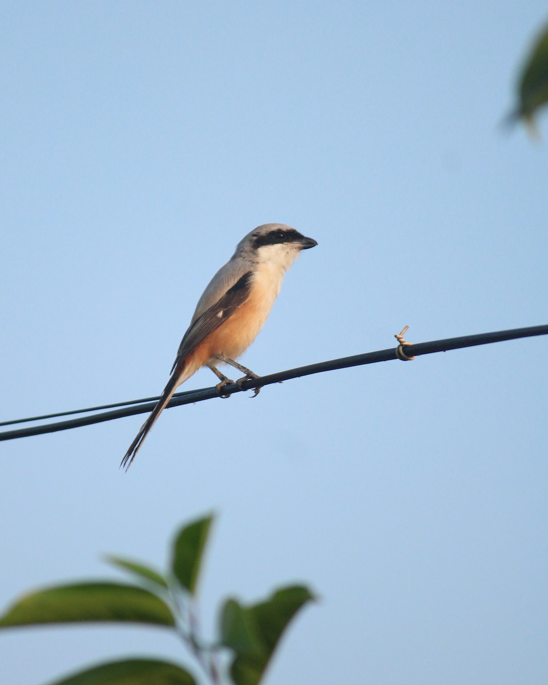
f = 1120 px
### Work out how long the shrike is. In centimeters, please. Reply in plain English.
In real life, the shrike is about 22.5 centimeters long.

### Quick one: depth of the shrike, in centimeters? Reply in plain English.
By my estimate, the shrike is 85.7 centimeters from the camera.

